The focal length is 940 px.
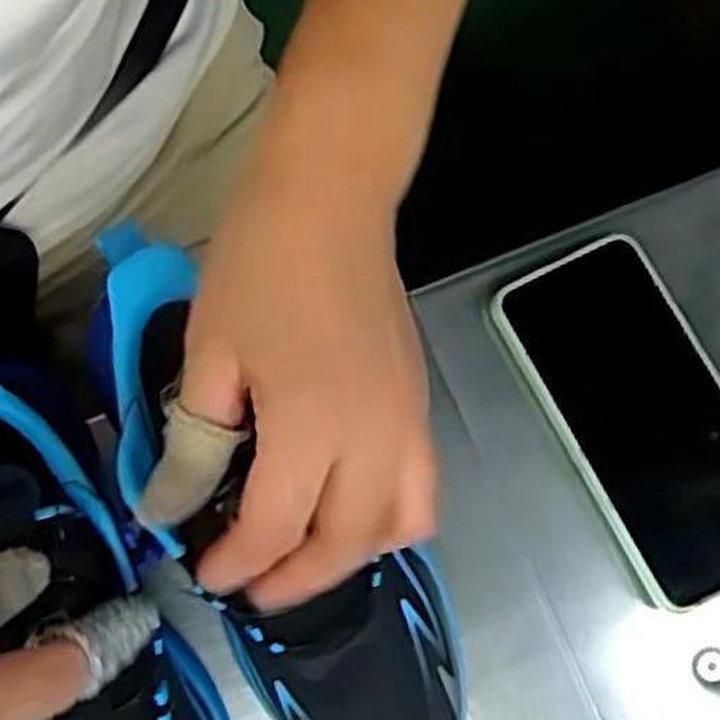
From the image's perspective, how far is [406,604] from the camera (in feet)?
1.24

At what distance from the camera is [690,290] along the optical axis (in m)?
0.47

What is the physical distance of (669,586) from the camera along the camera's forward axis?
0.43 metres

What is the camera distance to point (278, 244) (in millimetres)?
266

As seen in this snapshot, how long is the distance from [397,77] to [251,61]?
234mm

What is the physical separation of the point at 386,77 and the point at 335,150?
2.7 cm

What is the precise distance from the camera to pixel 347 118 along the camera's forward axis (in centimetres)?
26.6

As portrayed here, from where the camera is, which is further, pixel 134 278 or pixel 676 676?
pixel 676 676

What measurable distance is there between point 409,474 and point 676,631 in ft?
0.74

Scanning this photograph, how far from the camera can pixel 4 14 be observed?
0.781 feet

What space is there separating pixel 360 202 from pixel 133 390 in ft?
0.39

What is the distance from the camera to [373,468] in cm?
27.2

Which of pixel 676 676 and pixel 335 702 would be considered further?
pixel 676 676

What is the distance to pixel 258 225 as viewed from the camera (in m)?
0.27

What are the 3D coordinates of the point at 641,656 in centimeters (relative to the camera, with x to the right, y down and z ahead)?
(12.1, 13.1, 44.6)

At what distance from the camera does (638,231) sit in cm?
47.4

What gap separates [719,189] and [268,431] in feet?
1.06

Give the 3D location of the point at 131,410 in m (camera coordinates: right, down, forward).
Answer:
(-0.082, 0.018, 0.331)

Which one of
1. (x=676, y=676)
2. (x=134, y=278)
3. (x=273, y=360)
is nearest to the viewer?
(x=273, y=360)

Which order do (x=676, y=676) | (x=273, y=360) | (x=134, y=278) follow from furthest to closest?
(x=676, y=676)
(x=134, y=278)
(x=273, y=360)

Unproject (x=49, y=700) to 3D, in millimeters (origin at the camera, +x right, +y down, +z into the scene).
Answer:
(-88, 96, 256)

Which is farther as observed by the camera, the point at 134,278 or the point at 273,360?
the point at 134,278

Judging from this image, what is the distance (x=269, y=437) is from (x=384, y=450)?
0.03 meters
